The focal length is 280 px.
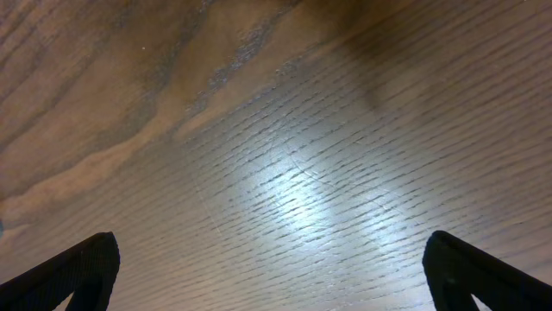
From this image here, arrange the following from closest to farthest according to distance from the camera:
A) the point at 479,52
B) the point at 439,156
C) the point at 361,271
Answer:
the point at 479,52
the point at 439,156
the point at 361,271

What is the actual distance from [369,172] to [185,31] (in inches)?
4.30

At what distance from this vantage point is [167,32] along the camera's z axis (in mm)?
125

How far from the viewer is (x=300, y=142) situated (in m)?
0.14

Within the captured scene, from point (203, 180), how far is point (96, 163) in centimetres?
6.5

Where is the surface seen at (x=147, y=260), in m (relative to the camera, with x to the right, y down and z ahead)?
(-0.087, 0.073, 0.192)

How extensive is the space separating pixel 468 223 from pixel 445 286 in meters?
0.08

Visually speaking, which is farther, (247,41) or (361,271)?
(361,271)

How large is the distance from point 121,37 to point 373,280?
0.19 meters

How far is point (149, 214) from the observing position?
173 millimetres

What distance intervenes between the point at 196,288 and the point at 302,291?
0.247ft

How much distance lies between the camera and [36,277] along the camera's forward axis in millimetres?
63

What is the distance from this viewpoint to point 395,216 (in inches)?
5.89

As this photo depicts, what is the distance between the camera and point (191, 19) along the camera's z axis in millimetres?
121

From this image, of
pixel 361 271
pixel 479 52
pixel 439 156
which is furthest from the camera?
pixel 361 271

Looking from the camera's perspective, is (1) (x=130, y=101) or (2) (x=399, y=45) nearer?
(2) (x=399, y=45)

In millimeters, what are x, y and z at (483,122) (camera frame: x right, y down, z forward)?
(93, -14, 123)

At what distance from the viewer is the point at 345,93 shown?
126mm

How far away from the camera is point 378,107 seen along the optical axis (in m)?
0.13

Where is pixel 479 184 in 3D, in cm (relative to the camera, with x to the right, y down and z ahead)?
(10.1, 1.5, 13.5)

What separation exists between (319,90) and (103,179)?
5.37 inches

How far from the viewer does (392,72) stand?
119 mm

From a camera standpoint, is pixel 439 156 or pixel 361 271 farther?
pixel 361 271
